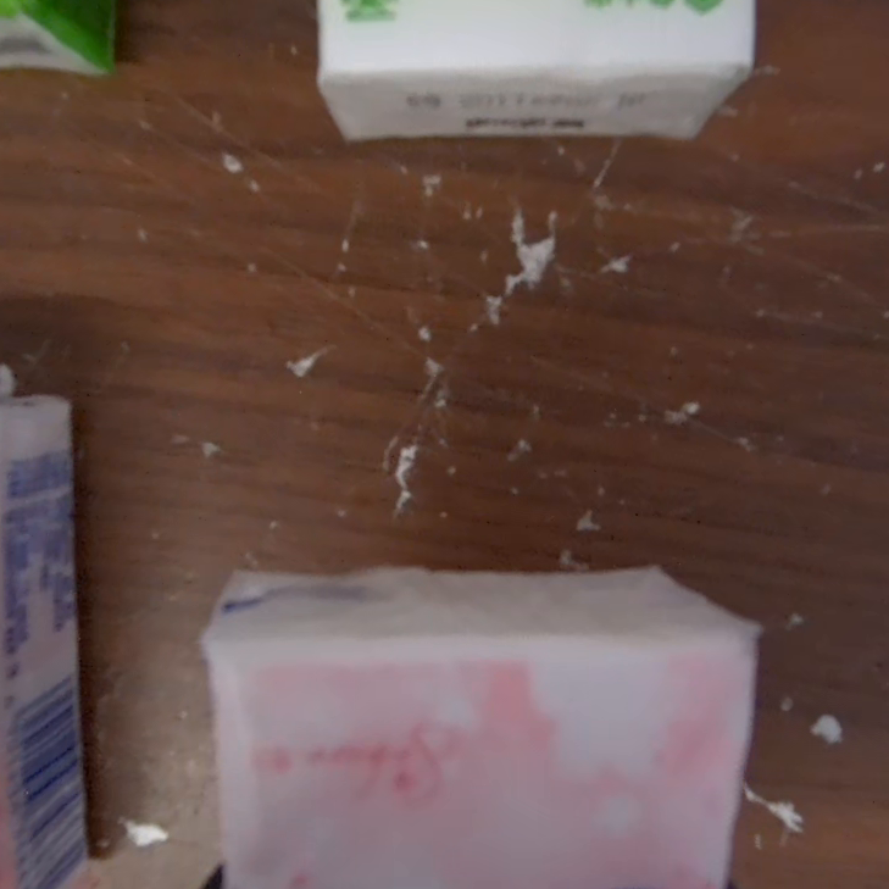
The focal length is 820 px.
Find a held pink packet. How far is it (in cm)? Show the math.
Position in the image: (471, 820)
Opposite edges: (223, 869), (729, 869)
Span in the image = 729 − 223 = 506 px
True span ≈ 4.4 cm
Distance = focal length × true span ÷ span in the image = 820 × 4.4 ÷ 506 = 7.1 cm
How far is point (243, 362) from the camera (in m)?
0.14
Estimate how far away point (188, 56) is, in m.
0.13
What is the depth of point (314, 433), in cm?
13.5
